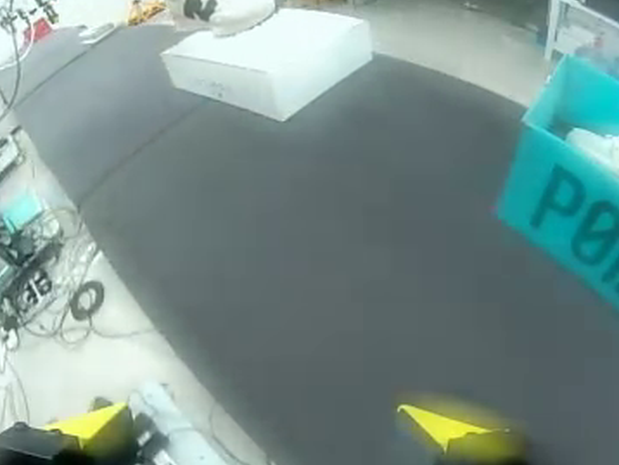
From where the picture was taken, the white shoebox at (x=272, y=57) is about 0.597 meters away.
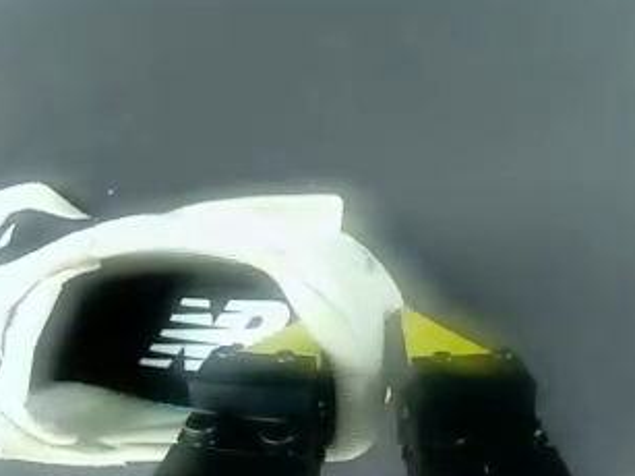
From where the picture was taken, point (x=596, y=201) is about 0.204 meters away.
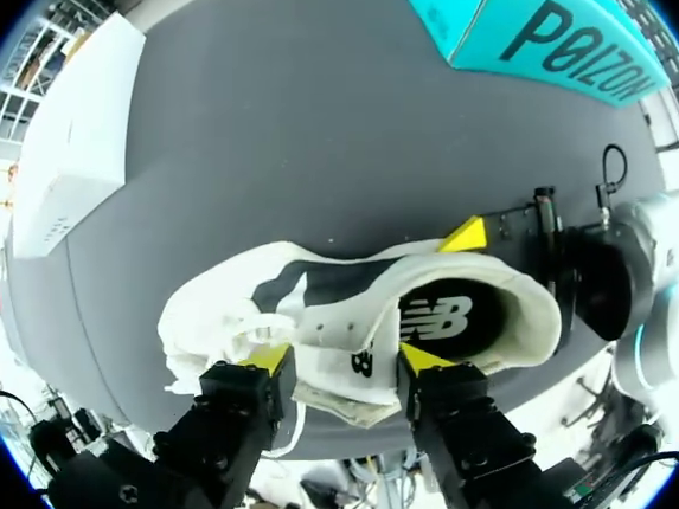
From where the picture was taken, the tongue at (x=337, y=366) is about 0.105 meters away.
